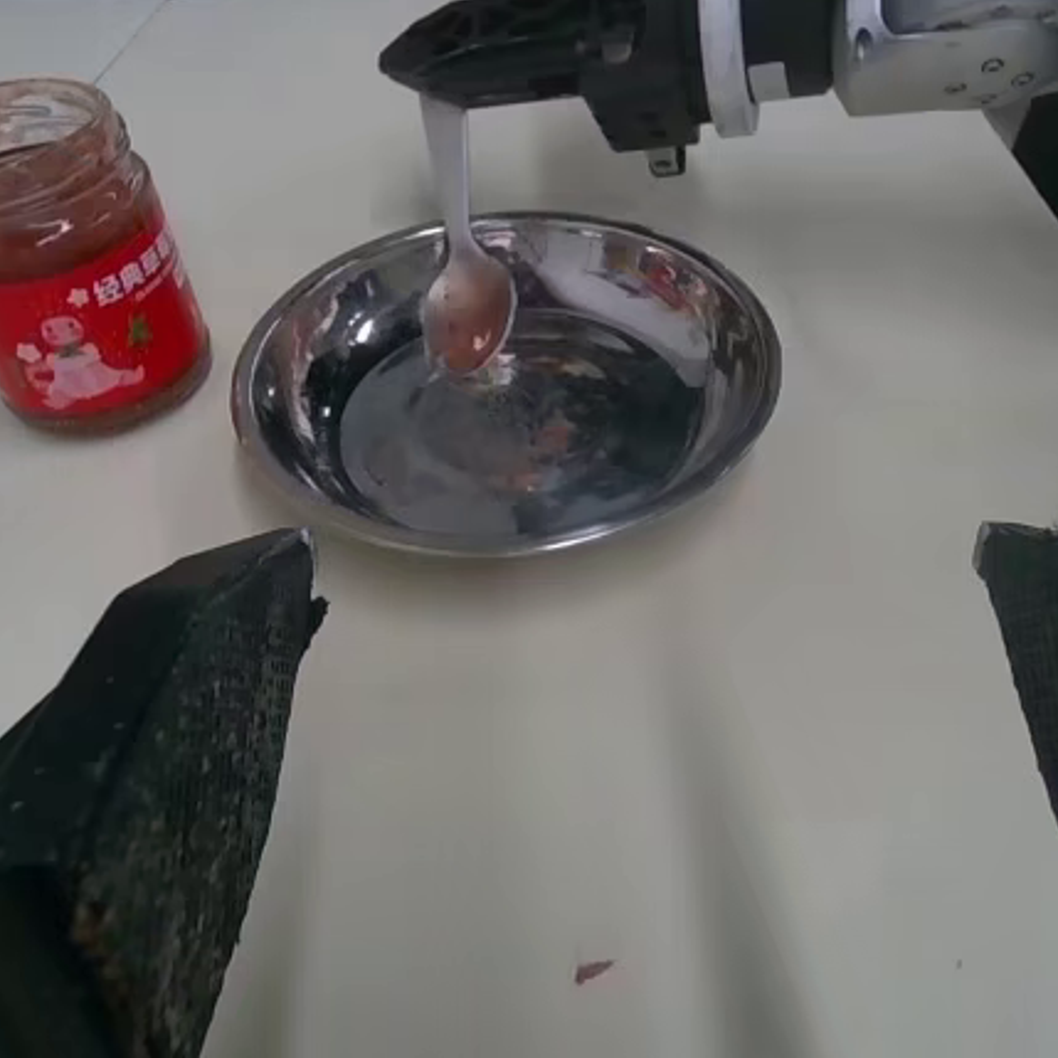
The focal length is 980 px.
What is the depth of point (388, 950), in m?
0.170
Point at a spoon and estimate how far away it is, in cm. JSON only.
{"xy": [462, 267], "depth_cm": 28.8}
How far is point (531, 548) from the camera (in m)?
0.209
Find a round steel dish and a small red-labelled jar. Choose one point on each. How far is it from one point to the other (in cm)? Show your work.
Round steel dish: at (716, 442), depth ≈ 23.0 cm
Small red-labelled jar: at (45, 252), depth ≈ 23.4 cm
Offset across the image ≈ 16.8 cm
Depth offset = 23.4 - 23.0 = 0.4 cm
Total distance = sqrt(offset across the image^2 + depth offset^2) = sqrt(16.8^2 + 0.4^2) = 16.8 cm
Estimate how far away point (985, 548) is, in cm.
10.5
